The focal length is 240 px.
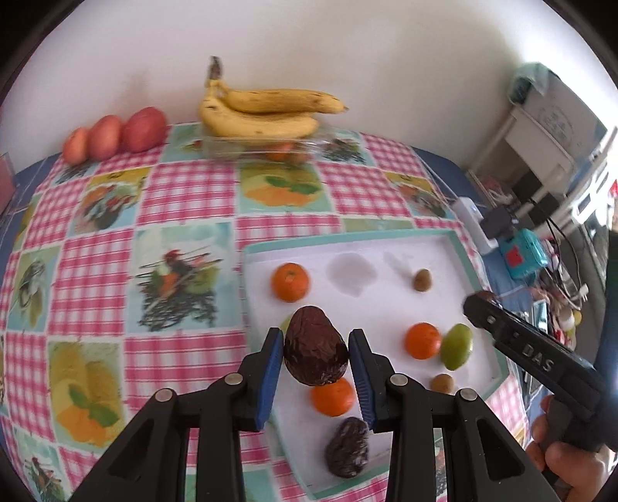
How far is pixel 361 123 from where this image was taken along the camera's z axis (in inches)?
16.66

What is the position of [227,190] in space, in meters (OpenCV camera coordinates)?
(-0.106, -0.101, 0.267)

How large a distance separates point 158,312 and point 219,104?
0.838ft

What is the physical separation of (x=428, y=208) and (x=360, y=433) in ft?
1.120

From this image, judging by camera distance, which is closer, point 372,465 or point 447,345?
point 372,465

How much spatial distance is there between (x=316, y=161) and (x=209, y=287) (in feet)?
0.841

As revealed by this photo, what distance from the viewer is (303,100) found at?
0.271m

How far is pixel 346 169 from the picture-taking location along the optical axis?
0.357m

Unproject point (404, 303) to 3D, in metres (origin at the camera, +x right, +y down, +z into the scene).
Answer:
(0.105, 0.037, 0.257)

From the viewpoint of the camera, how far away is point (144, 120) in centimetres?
23.6

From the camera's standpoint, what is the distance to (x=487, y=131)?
1.471 ft

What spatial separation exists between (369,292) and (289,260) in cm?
9.2

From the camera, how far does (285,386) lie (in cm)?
18.7

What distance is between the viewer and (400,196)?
1.141ft

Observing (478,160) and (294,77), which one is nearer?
(294,77)

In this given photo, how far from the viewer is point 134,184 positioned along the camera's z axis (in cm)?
23.8

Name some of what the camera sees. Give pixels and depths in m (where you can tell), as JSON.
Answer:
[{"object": "pale green plum-shaped fruit", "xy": [457, 346], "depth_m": 0.215}, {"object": "dried pear-shaped fruit", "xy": [315, 353], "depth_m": 0.113}, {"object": "pink-checked oilcloth counter", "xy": [185, 192], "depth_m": 0.251}, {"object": "clear plastic box", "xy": [267, 148]}, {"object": "orange mandarin", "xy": [331, 393], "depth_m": 0.168}]

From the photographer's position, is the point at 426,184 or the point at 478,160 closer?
the point at 426,184
